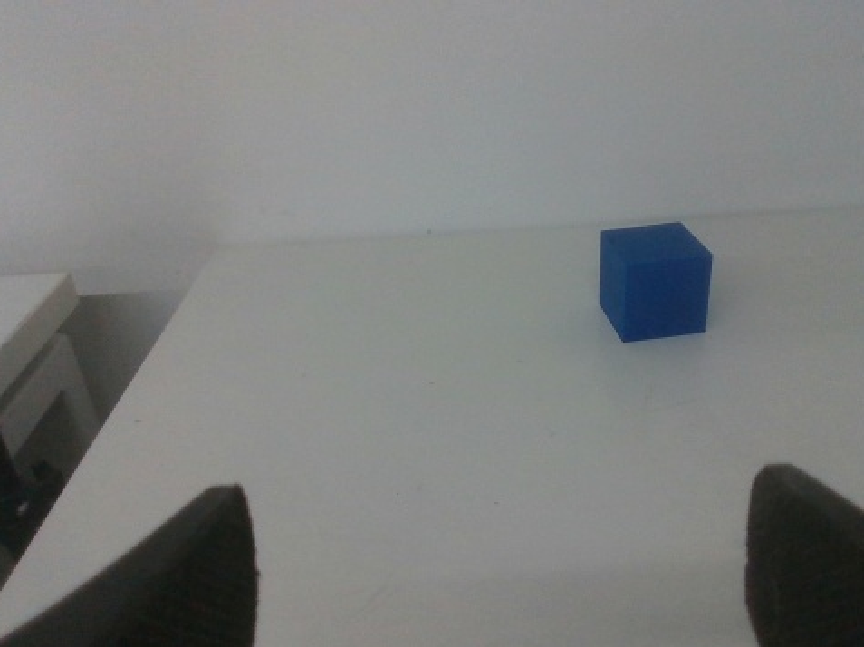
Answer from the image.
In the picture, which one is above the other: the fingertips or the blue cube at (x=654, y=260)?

the blue cube at (x=654, y=260)

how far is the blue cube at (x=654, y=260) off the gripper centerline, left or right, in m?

right by 0.094

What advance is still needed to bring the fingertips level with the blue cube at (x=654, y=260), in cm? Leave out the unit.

34.1

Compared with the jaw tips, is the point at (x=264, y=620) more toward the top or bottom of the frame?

bottom

